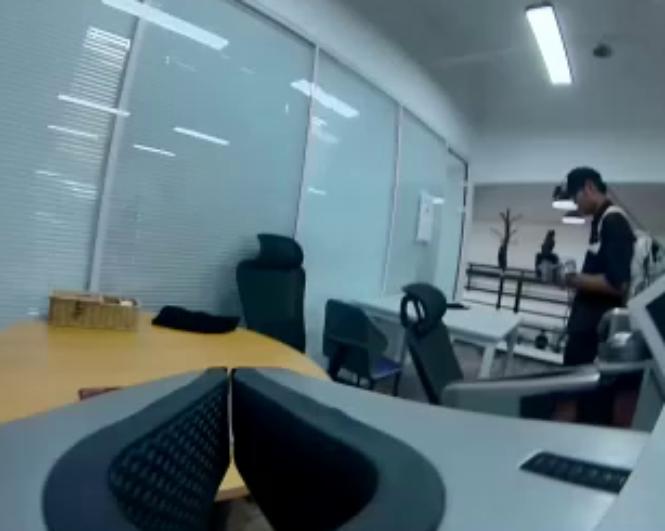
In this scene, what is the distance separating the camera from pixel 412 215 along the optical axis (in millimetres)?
2979

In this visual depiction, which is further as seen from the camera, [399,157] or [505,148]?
[505,148]

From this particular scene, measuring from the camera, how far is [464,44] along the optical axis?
3016 mm

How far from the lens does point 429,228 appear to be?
131.75 inches

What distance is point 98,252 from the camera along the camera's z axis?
101.4 cm

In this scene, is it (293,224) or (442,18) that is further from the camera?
(442,18)

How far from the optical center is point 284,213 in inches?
69.12

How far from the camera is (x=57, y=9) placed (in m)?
0.67

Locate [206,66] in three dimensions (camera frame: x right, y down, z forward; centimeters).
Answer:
(-51.9, -89.9, 122.2)

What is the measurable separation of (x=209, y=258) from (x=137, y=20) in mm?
1107

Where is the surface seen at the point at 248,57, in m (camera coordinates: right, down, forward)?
(-0.365, -1.031, 1.388)

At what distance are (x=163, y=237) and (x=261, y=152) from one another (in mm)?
665

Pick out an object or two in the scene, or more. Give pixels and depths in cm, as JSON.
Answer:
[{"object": "table", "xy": [72, 360], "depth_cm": 63.9}]

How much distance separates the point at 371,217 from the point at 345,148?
57.2 centimetres

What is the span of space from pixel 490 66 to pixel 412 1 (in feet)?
4.46

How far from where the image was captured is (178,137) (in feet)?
3.90

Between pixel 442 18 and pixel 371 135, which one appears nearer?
pixel 371 135

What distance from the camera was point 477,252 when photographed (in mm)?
4371
